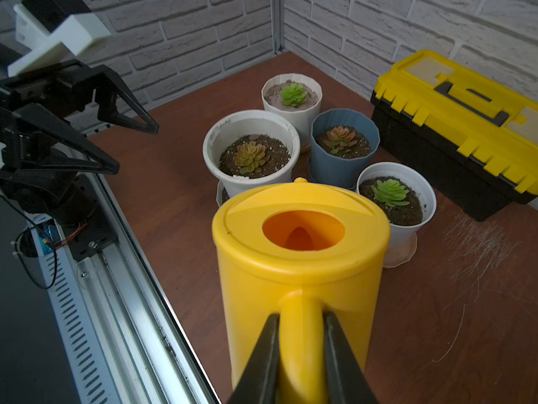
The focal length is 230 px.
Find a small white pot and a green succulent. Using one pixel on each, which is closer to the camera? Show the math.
Small white pot: at (254, 121), depth ≈ 45.2 cm
Green succulent: at (390, 192), depth ≈ 39.5 cm
Compare the depths: 39.5 < 45.2
Answer: green succulent
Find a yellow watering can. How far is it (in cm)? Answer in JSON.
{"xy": [332, 248], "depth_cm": 8.5}
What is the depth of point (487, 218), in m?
0.49
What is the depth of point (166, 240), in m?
0.44
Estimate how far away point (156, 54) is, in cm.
67.2
